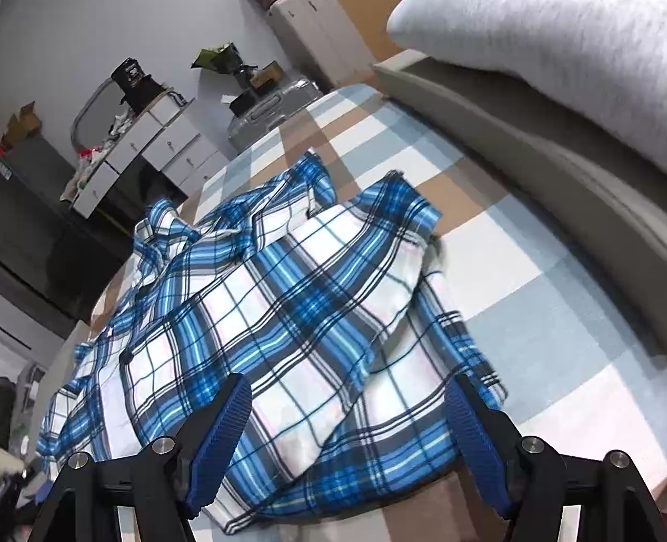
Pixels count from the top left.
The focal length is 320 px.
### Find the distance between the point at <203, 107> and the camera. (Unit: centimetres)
Around 170.0 centimetres.

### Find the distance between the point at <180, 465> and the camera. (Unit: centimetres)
Around 6.5 centimetres.

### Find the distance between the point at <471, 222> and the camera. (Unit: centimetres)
Around 19.2 centimetres.

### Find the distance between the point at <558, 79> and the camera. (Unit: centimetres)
Around 10.6 centimetres.

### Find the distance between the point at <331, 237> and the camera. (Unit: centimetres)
Around 21.0 centimetres.

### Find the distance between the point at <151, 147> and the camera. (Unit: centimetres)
Around 146.4 centimetres.

